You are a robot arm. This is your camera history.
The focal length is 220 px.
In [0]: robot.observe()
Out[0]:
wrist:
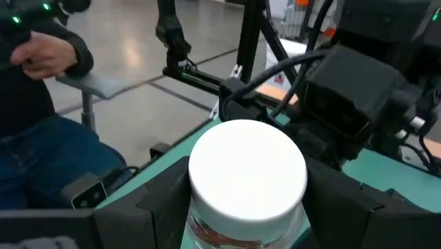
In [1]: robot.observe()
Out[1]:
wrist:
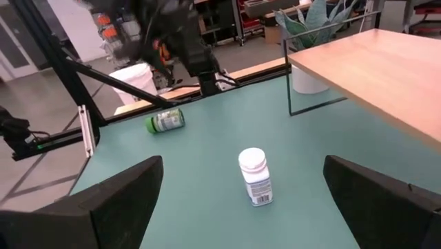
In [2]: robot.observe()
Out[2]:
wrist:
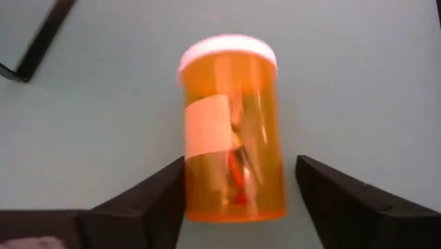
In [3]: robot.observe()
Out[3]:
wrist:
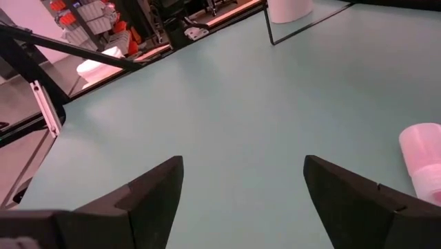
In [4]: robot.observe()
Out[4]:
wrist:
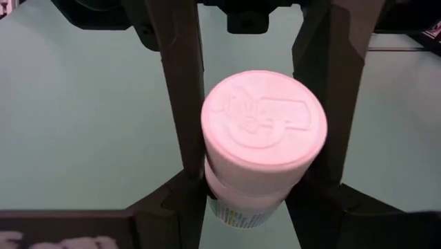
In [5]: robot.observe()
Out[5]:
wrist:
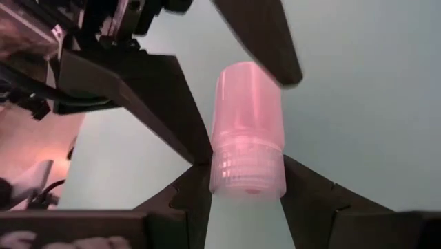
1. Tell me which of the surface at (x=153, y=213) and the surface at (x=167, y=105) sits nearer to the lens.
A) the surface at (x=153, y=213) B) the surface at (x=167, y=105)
A)
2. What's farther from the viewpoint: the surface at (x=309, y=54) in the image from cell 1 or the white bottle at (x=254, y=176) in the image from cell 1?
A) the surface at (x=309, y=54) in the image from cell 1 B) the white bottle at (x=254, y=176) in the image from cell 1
A)
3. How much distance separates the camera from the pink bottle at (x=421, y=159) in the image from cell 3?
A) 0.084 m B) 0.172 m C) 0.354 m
B)
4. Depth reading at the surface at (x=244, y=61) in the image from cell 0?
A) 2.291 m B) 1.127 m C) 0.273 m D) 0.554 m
D)
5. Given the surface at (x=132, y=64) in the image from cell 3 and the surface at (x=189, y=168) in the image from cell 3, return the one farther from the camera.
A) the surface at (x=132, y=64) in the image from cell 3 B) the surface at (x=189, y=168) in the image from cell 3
A)
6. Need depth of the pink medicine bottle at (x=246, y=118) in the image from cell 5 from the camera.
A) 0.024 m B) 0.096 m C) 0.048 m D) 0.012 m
B)
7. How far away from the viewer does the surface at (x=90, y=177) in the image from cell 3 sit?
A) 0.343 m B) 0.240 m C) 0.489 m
A)
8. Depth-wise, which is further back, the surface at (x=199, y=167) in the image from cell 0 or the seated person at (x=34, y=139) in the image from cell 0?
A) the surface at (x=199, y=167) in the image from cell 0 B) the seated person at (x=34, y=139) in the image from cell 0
B)
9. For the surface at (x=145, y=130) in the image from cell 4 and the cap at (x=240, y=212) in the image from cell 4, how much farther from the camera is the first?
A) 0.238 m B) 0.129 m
B)
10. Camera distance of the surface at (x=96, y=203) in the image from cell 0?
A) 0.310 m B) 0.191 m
A)
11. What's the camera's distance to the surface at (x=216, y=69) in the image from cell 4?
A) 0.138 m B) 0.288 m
B)
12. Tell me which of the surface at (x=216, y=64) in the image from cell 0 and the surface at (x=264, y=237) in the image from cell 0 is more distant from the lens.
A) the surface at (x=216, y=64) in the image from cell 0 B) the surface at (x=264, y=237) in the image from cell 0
A)
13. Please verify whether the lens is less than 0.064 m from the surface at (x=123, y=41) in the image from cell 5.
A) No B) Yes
A)
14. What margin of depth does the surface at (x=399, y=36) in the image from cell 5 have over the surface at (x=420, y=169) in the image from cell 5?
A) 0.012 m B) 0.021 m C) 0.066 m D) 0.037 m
D)
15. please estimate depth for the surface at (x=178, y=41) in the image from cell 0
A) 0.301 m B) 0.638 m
B)
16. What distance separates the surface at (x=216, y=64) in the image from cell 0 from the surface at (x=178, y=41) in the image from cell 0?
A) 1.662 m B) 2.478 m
B)
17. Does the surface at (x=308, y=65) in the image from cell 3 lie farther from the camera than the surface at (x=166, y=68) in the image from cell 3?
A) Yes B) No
B)
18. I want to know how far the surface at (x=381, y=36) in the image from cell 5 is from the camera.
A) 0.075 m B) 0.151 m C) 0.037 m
B)
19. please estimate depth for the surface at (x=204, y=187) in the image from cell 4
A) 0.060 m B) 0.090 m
B)
